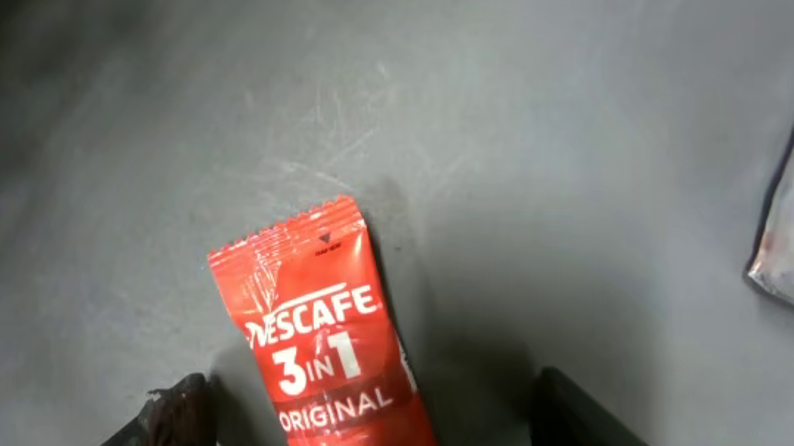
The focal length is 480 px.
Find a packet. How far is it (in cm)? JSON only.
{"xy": [298, 273], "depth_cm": 9.3}
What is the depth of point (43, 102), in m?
0.103
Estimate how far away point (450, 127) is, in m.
0.099
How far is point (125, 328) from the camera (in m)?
0.102
